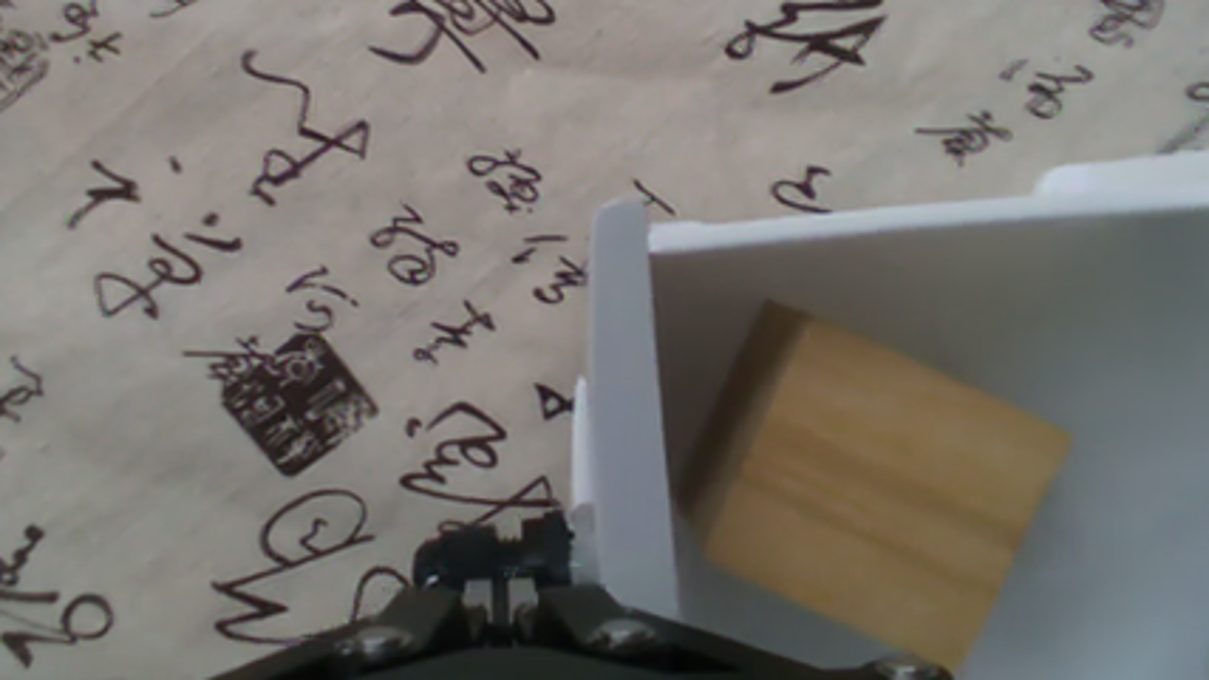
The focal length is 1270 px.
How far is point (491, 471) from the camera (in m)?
0.333
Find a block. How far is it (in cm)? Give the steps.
Location: (864, 485)
Endpoints: (807, 609), (920, 364)
Size in pixels = sqrt((920 - 807)^2 + (609 - 364)^2) = 270 px
Real size: about 5.8 cm
Distance = focal length * real size / size in pixels = 1270 * 5.8 / 270 = 27.3 cm
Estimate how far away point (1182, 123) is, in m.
0.336
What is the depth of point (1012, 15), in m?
0.335
